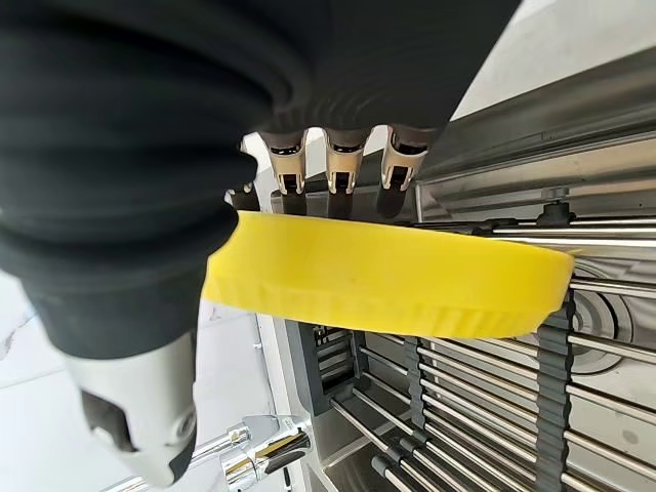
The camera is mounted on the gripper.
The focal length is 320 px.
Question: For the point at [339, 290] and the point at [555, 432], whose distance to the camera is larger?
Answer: the point at [555, 432]

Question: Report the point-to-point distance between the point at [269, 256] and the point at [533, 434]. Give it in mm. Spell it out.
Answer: two hundred nineteen millimetres

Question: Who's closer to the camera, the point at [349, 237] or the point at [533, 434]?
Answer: the point at [349, 237]

